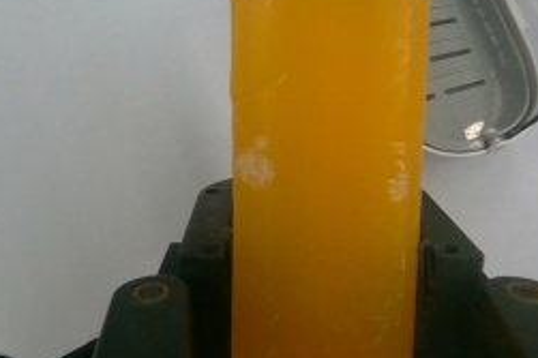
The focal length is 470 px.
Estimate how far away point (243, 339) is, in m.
0.079
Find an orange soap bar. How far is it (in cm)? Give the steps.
Pixel: (329, 24)
Edges: (234, 201), (419, 201)
Span in pixels = 419 − 234 = 185 px
True span ≈ 3.0 cm
Distance = focal length × true span / span in pixels = 470 × 3.0 / 185 = 7.6 cm
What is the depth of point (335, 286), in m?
0.075
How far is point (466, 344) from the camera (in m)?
0.077
